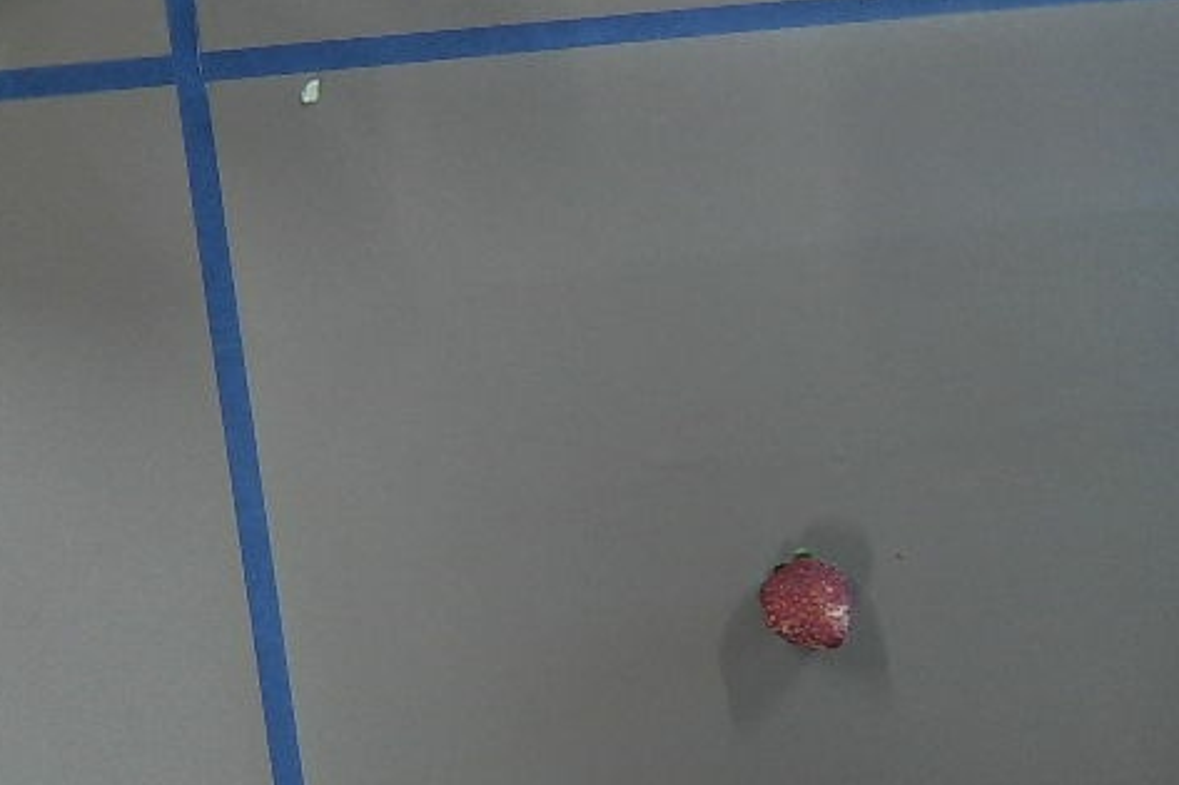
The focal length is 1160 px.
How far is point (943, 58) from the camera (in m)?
0.41
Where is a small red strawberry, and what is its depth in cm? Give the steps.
Location: (803, 594)
Edge pixels: (765, 580), (848, 622)
Apparent size = sqrt((848 - 765)^2 + (622 - 580)^2) = 93 px
Actual size: about 3.1 cm
Depth = focal length * actual size / apparent size = 1160 * 3.1 / 93 = 38.7 cm
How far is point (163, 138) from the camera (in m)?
0.38
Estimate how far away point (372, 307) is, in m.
0.39
